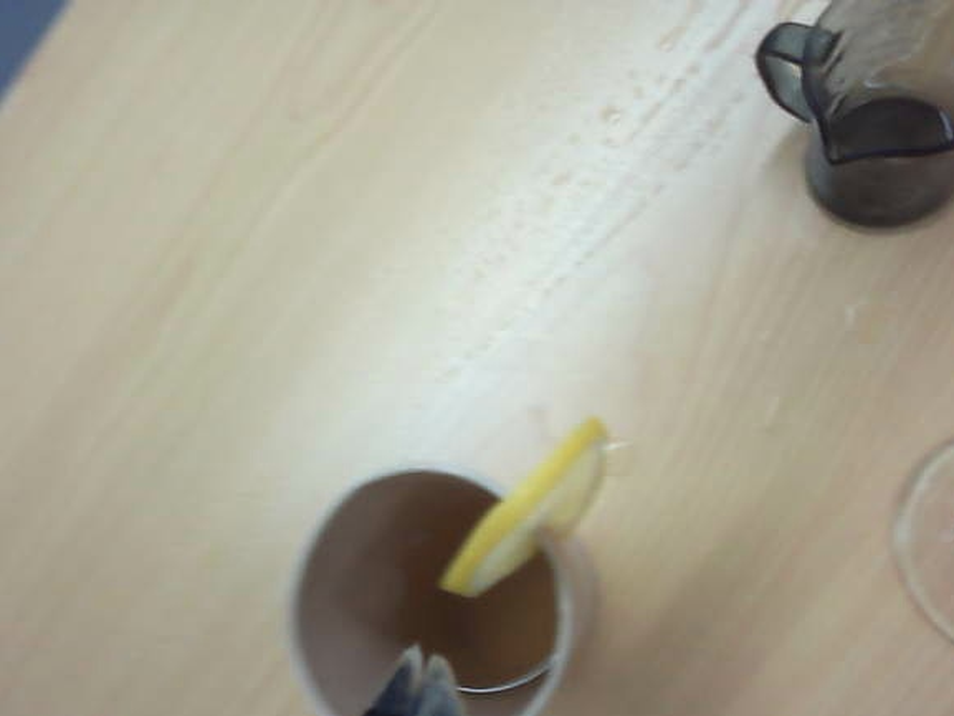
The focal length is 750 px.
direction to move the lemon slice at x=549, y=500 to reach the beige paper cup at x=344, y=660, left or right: left
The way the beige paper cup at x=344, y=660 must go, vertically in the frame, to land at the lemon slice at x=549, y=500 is up.
